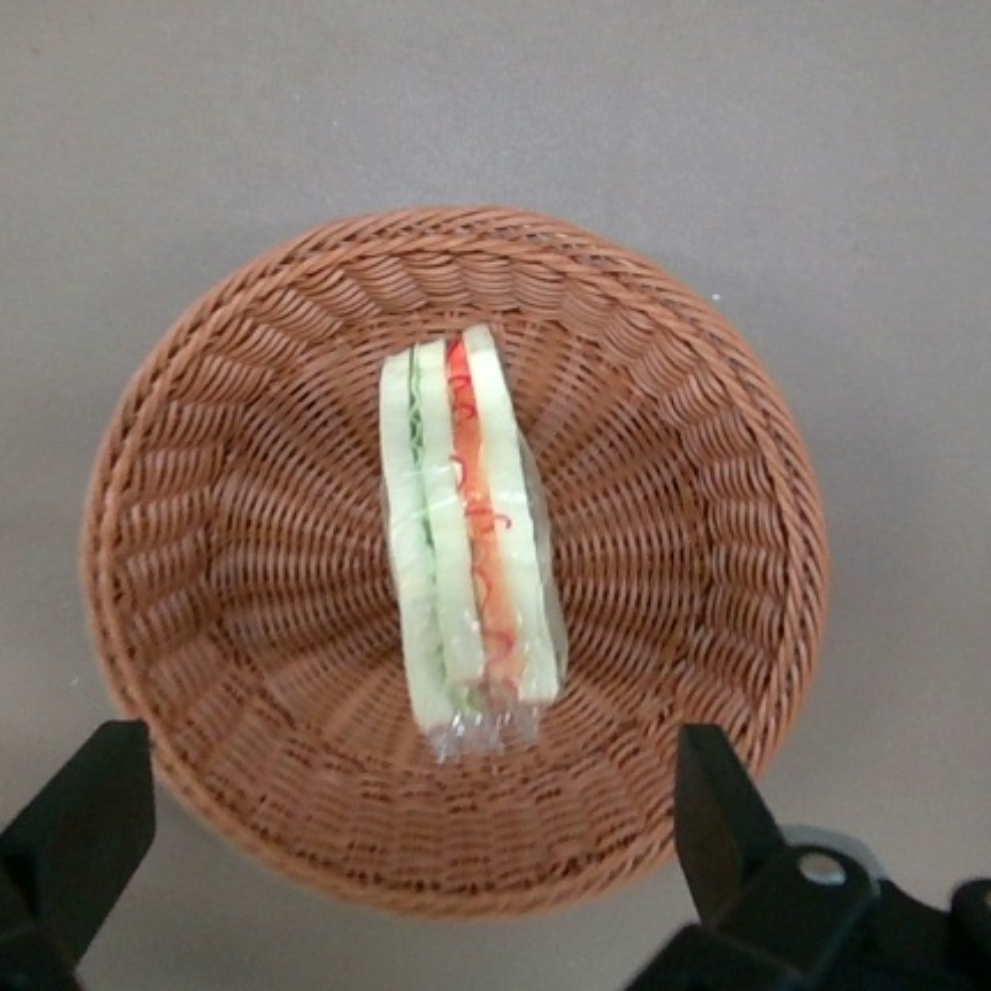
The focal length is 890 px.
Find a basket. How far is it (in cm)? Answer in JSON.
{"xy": [233, 541], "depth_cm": 39.1}
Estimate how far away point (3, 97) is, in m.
0.372
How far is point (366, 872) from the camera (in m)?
0.378
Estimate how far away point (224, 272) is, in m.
0.383
